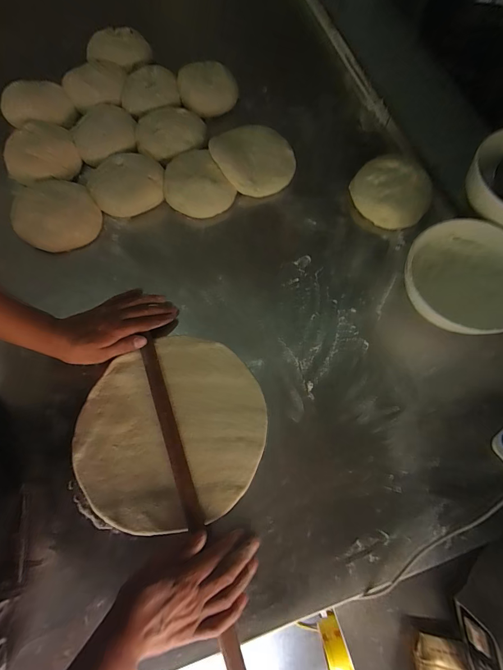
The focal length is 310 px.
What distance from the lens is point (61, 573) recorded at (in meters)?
0.399

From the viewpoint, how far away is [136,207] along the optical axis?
0.567 m

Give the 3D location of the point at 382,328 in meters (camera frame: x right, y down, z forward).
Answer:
(0.207, -0.010, 0.496)

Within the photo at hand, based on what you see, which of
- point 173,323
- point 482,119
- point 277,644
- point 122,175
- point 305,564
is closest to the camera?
point 305,564

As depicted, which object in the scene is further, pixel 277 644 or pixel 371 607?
pixel 277 644

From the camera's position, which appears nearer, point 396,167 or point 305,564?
point 305,564

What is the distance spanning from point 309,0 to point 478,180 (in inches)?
27.75

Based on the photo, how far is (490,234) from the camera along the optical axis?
18.03 inches

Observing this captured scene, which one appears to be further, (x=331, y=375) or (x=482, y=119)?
(x=482, y=119)

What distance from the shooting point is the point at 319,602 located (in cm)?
38.4

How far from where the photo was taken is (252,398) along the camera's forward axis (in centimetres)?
46.5

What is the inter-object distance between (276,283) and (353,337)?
15.4 centimetres

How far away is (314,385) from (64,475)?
1.226ft

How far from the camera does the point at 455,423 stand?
0.446 meters

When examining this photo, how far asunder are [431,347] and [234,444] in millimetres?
337

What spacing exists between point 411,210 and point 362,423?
371 millimetres

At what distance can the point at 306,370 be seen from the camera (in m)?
0.477

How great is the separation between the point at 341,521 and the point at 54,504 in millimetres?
383

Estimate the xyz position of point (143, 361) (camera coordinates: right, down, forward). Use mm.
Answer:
(-164, 40, 475)

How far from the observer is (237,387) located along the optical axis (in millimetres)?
470

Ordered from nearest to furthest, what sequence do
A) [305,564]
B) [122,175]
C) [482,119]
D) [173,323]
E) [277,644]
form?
1. [305,564]
2. [173,323]
3. [122,175]
4. [482,119]
5. [277,644]

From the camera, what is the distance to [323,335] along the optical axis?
49.7 cm

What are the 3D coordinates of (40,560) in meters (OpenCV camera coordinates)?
(-0.267, 0.286, 0.397)
